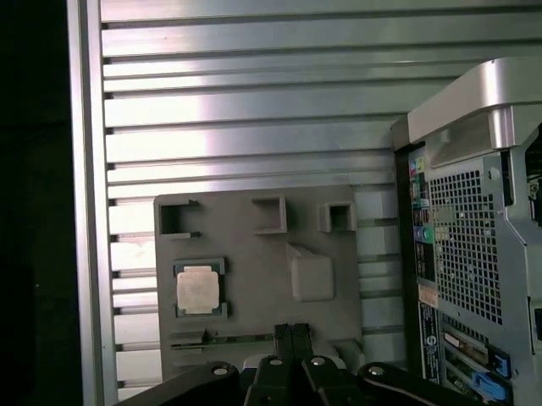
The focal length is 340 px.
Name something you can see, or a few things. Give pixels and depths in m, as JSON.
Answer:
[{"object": "cpu", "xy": [198, 288], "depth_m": 0.346}]

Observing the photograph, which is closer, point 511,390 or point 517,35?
point 511,390

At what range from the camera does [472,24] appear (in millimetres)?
379

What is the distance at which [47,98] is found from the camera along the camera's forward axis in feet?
3.877

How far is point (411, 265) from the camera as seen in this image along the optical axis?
0.355m

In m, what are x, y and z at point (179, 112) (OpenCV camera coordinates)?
(-0.101, -0.105, 0.372)

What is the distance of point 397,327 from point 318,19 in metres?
0.358

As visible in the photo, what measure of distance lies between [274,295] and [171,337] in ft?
0.381

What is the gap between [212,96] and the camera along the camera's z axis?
1.225 feet

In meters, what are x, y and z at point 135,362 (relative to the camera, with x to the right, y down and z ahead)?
(-0.146, 0.169, 0.363)

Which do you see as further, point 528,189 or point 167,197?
point 167,197

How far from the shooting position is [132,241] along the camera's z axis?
36.9 cm

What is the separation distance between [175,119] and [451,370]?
1.282 ft

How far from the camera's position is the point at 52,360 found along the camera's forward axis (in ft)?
3.872

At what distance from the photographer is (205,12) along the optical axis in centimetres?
37.5

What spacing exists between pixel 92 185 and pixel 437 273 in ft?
1.205

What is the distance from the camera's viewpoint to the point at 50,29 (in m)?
1.186

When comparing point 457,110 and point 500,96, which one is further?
point 457,110
